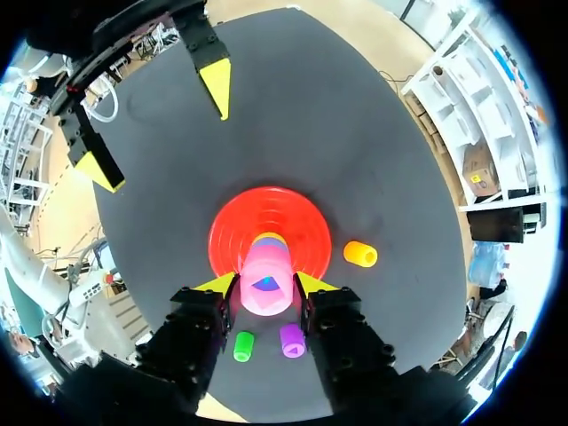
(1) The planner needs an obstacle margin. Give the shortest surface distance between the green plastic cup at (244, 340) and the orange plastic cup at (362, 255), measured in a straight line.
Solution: 7.3 in
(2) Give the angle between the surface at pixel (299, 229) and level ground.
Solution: 3°
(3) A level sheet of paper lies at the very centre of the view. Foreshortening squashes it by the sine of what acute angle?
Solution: 87°
